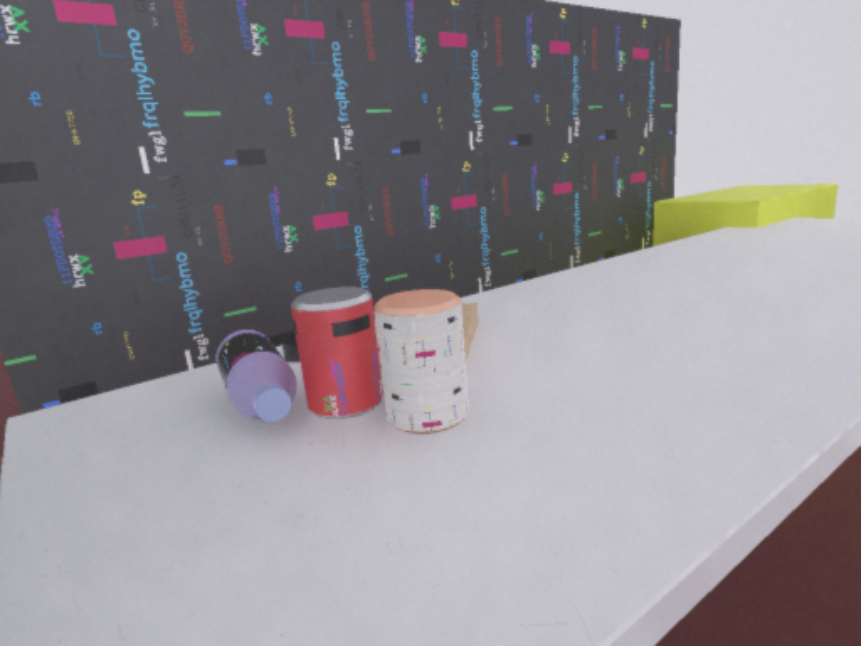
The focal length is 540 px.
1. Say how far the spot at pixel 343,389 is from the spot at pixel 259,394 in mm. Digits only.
72
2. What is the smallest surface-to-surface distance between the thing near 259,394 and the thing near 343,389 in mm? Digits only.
7
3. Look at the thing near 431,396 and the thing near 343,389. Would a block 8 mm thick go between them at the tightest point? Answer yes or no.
Yes.
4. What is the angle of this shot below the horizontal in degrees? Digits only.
16
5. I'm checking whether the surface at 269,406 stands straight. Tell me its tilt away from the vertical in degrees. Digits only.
0
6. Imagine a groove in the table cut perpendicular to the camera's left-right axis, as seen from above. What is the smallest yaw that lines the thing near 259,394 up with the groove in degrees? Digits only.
25
